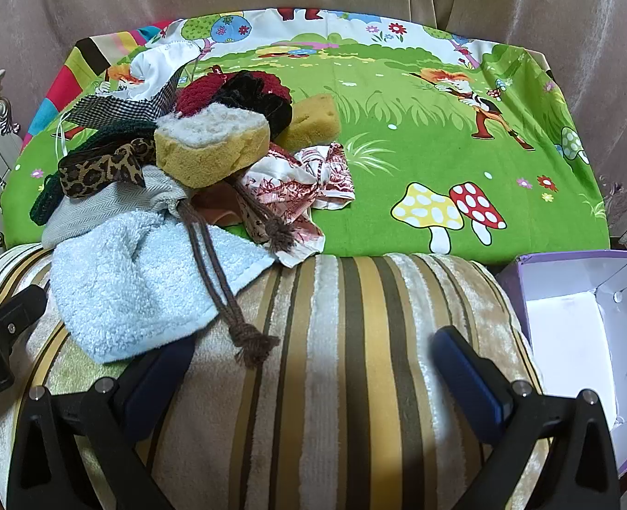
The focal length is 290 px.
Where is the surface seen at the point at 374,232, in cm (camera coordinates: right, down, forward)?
(4.6, -1.6, 20.8)

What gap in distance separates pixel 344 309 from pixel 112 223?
0.128 meters

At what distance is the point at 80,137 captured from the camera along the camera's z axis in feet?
0.945

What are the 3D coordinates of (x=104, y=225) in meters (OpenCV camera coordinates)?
(-0.117, -0.015, 0.127)

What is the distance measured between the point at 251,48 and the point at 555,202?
1.960 ft

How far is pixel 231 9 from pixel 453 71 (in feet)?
1.705

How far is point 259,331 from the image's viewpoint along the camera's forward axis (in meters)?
0.102

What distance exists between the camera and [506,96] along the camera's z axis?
360 mm

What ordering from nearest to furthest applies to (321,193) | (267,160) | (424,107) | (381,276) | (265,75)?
(381,276)
(267,160)
(321,193)
(265,75)
(424,107)

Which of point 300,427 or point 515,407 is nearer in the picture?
point 515,407

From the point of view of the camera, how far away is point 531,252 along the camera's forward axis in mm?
200

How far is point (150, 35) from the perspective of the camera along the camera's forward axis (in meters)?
0.434

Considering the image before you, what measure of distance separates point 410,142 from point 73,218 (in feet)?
1.013

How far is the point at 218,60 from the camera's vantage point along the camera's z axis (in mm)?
430

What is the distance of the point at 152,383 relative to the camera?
7.3 centimetres

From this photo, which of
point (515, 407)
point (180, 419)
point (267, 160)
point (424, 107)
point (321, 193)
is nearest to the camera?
point (515, 407)

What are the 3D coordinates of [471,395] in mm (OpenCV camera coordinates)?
(51, 46, 74)

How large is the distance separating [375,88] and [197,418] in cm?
41.5

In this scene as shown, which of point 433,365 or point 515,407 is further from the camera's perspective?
point 433,365

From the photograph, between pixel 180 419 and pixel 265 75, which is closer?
pixel 180 419

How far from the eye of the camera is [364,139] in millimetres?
271

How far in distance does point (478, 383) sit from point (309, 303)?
0.072m

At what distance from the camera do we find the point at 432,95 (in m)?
0.348
